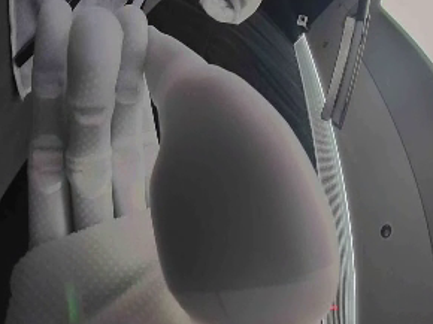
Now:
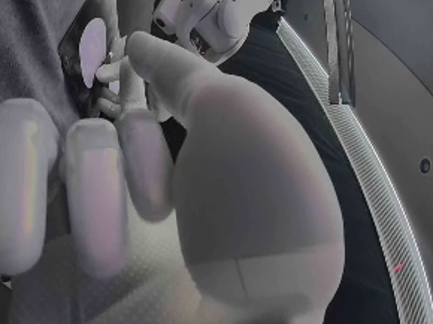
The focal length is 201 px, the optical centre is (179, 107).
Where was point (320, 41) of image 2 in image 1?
[329, 67]
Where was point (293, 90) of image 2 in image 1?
[291, 99]
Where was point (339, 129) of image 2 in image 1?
[320, 157]
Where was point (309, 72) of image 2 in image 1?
[310, 92]
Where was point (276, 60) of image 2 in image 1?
[285, 66]
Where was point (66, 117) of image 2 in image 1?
out of view
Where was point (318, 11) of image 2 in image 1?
[337, 40]
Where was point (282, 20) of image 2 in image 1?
[303, 36]
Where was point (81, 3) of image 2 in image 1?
out of view
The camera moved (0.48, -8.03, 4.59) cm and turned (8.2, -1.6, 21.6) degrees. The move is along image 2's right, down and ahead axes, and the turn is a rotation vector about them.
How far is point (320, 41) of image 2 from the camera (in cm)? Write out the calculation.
Match in image 1: (329, 67)
Lens distortion: too large to triangulate
Depth by eye ≈ 164.9 cm
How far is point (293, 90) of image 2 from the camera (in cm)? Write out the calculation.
Match in image 1: (291, 99)
Lens distortion: too large to triangulate
Depth by eye ≈ 161.9 cm
